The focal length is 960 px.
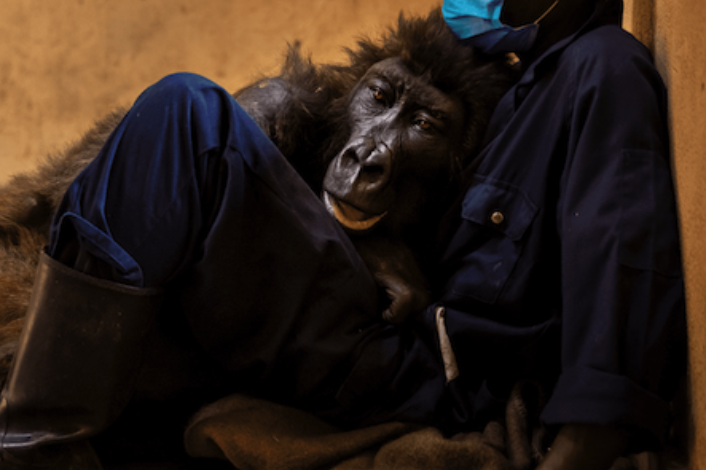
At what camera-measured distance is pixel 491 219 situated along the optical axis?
158cm

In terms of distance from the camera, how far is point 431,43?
1749 mm

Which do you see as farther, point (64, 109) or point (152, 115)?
point (64, 109)

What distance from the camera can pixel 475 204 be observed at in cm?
160

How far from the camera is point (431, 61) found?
175cm

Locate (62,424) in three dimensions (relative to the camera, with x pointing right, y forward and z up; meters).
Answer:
(-0.45, 1.47, -0.30)

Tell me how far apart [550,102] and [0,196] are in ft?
4.46

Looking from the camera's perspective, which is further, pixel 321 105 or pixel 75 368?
pixel 321 105

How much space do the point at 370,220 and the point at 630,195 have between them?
464mm

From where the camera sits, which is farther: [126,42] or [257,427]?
[126,42]

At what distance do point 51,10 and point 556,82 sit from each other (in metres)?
3.33

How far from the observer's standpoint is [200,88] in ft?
4.99

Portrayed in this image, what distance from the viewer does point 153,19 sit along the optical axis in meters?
4.35

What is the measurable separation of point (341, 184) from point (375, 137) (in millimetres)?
110

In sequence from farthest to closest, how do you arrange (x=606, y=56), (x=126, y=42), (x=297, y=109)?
(x=126, y=42) > (x=297, y=109) > (x=606, y=56)

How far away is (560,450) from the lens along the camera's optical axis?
1.33 metres

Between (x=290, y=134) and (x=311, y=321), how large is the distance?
16.3 inches

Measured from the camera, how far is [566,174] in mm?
1485

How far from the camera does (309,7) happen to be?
434 cm

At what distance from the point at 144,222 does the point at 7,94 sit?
127 inches

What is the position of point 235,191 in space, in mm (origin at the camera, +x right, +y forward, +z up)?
(-183, 1477, 67)

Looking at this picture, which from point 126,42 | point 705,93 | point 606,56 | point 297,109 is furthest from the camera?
point 126,42

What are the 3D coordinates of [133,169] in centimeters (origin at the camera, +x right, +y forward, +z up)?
(-34, 147, 10)
